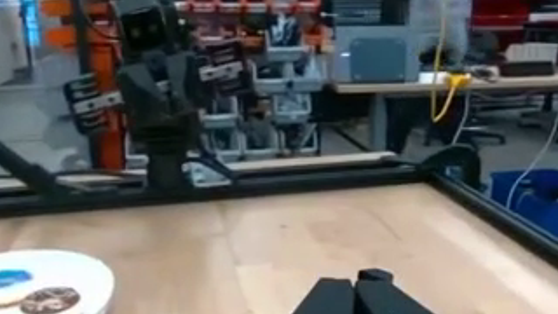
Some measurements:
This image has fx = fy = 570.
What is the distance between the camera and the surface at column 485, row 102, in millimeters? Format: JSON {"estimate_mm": 4390}
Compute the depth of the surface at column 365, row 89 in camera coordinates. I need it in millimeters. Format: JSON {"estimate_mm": 2248}
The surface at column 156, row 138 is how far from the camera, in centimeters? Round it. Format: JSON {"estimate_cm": 72}
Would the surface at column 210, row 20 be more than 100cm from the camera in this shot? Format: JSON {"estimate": true}
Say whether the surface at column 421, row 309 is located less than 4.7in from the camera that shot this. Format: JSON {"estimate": true}
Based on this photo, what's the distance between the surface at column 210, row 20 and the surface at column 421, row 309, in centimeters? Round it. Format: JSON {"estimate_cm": 221}
